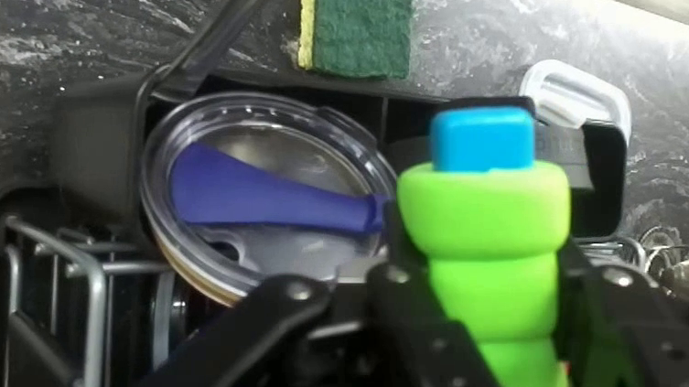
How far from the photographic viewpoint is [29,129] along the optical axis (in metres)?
0.325

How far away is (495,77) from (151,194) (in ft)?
1.265

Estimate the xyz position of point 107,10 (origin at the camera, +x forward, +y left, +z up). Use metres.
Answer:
(0.341, 0.121, 0.094)

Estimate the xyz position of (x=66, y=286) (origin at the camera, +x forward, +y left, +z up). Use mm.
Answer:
(219, 90, -30)

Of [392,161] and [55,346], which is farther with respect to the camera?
[392,161]

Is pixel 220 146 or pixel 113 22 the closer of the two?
pixel 220 146

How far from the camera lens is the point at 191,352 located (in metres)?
0.104

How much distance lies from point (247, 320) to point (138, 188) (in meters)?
0.100

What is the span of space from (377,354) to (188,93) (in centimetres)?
12.2

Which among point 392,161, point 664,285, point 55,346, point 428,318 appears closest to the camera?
point 428,318

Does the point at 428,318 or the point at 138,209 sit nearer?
the point at 428,318

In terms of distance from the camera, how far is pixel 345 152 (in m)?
0.244

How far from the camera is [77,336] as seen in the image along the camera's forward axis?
8.16 inches

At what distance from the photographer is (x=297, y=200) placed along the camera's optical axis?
22.0 centimetres

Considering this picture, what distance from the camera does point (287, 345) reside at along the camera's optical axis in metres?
0.109

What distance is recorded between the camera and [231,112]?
9.03 inches

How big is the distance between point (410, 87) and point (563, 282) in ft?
1.122

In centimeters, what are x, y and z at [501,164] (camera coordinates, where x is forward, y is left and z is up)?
(14.4, -3.4, 0.6)

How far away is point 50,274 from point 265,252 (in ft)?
0.279

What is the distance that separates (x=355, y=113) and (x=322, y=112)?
0.014 metres

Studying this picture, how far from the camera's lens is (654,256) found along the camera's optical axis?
2.217ft

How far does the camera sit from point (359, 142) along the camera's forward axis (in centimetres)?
24.6

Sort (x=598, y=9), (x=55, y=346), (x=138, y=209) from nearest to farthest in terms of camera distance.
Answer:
1. (x=138, y=209)
2. (x=55, y=346)
3. (x=598, y=9)
